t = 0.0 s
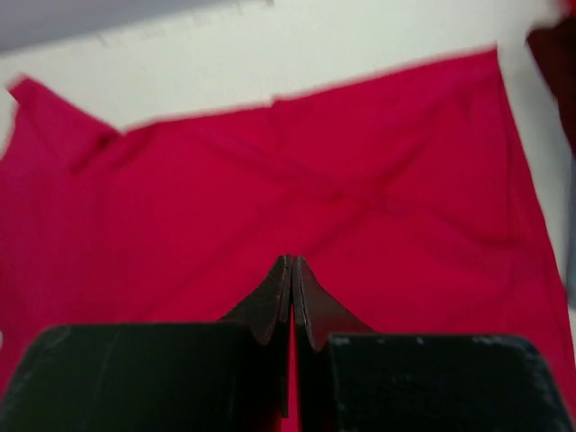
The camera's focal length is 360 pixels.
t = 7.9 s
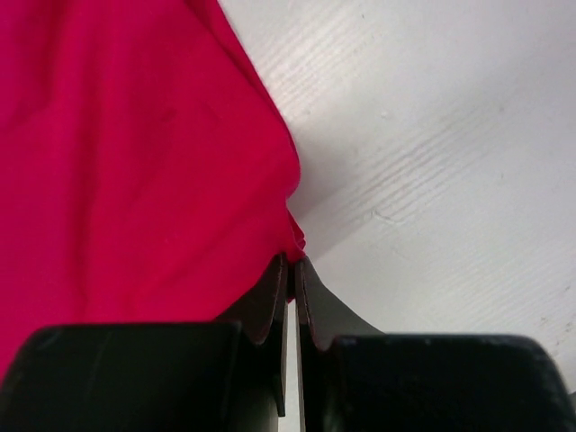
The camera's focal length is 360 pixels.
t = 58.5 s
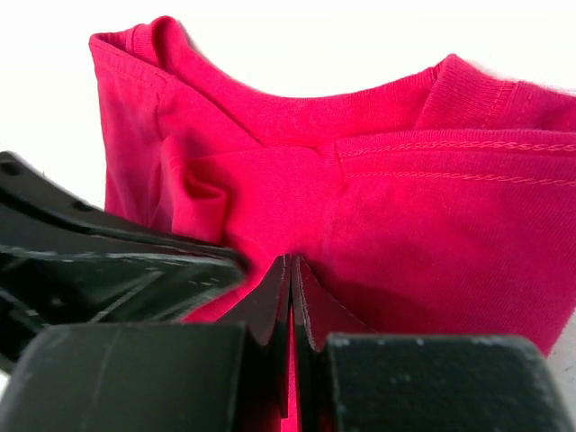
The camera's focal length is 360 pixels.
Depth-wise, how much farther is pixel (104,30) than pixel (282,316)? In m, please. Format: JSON {"estimate_m": 0.129}
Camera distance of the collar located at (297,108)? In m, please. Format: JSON {"estimate_m": 0.136}
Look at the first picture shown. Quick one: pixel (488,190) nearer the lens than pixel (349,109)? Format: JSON {"estimate": true}
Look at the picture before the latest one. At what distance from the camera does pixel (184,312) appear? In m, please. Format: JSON {"estimate_m": 0.207}
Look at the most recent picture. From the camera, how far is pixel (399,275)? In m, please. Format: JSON {"estimate_m": 0.111}
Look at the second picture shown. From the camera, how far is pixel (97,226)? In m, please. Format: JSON {"estimate_m": 0.200}
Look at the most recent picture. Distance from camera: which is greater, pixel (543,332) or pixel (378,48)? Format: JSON {"estimate": "pixel (378,48)"}
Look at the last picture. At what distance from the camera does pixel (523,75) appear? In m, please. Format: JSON {"estimate_m": 0.098}
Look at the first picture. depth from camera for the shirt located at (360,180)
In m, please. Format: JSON {"estimate_m": 0.351}
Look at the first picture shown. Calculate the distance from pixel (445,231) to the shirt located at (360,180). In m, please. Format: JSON {"estimate_m": 0.092}
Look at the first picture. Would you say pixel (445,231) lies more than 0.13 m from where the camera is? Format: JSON {"estimate": true}
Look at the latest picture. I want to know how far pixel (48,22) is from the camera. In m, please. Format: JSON {"estimate_m": 0.265}
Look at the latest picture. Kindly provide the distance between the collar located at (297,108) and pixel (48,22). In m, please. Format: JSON {"estimate_m": 0.251}
